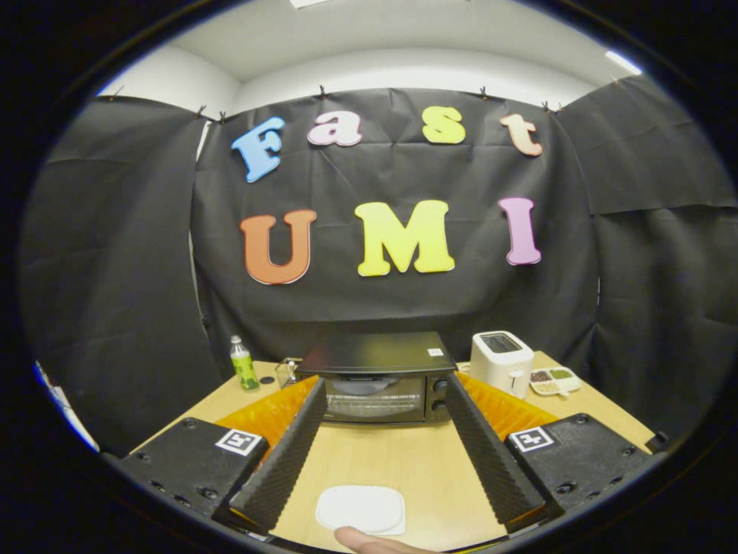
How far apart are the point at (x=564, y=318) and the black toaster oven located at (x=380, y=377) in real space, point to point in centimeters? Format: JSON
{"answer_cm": 91}

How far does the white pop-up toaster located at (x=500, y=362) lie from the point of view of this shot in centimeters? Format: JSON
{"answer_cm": 48}

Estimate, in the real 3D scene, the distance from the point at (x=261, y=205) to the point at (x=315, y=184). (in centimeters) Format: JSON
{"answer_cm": 25}

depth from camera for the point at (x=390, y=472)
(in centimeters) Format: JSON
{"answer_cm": 33}

